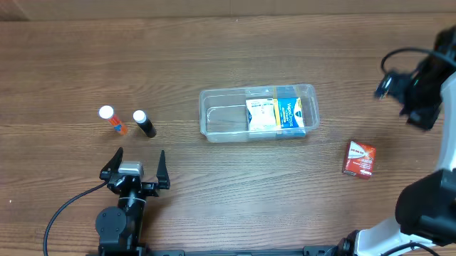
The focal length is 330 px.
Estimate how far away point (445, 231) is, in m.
0.461
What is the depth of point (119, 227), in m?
0.584
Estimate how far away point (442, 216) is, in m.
0.458
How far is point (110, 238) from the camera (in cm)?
57.5
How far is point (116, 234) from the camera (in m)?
0.578
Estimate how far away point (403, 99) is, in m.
0.681
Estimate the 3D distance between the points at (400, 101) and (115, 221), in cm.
61.5
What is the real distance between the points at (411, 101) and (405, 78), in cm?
6.1
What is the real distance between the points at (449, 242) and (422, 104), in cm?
28.4
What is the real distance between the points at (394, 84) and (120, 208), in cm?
60.8
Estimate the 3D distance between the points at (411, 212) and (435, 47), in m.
0.345
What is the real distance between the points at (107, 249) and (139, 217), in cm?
8.8
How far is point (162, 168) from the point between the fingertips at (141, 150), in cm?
8.2
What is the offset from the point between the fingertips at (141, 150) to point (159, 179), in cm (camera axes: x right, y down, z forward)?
5.3, 6.0, -4.9
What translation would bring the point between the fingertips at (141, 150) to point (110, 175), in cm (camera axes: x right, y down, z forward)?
-5.0, 4.9, -6.3
